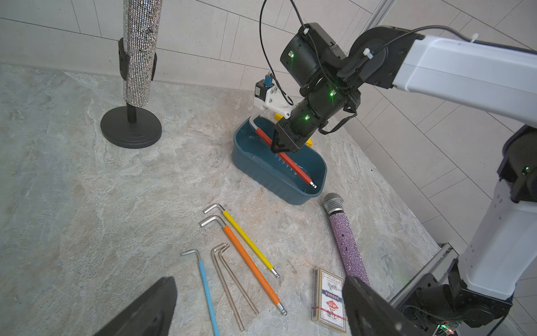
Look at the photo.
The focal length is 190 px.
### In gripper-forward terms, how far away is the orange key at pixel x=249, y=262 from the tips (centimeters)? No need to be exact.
About 17 cm.

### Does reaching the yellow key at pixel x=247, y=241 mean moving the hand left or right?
Confirmed: left.

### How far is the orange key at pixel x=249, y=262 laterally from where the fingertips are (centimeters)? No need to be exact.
Something like 2 cm left.

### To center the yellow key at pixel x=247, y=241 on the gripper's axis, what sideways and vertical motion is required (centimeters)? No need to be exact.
Shift 3 cm left and 17 cm down.

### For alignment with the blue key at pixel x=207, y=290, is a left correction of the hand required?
Yep

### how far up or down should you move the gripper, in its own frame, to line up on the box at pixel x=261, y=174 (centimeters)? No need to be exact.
It's 10 cm down in the gripper's frame.

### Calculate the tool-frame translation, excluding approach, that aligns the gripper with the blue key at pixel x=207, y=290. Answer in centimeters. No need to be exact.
You'd move 8 cm left and 19 cm down.

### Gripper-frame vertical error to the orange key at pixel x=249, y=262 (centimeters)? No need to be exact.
Go 19 cm down.

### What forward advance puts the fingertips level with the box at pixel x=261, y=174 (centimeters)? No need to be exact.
Around 31 cm forward.

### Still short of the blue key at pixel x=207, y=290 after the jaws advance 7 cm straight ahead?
Yep

